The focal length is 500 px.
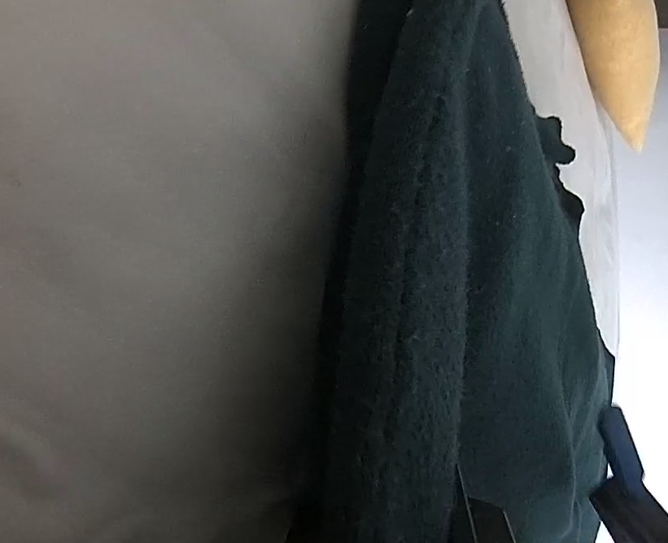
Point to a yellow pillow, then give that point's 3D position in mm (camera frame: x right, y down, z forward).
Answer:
[610,30], at (372, -360, 580)

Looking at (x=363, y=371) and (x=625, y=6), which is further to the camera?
(x=625, y=6)

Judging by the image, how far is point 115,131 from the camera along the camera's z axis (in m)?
0.066

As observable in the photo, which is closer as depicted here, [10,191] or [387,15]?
[10,191]

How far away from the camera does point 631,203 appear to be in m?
1.960

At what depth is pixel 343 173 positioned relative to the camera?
0.391 ft

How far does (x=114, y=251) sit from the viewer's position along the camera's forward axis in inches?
2.66

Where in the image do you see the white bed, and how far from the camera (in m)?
[47,215], 0.058 m

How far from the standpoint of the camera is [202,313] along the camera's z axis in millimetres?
83

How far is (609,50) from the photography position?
61.5 centimetres

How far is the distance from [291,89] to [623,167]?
2443 millimetres

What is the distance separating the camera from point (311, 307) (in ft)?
0.357

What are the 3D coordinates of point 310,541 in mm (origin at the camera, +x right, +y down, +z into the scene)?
(-6, 51, 86)

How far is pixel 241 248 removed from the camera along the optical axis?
9.1 cm

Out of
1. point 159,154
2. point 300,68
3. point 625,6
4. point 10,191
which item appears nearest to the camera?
point 10,191

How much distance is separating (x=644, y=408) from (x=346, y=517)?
1.888 m

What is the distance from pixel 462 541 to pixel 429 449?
2.0cm

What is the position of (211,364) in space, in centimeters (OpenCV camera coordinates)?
(-2.2, 1.6, 8.5)

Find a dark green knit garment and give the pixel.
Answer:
(462, 313)

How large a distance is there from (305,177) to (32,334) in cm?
6.5
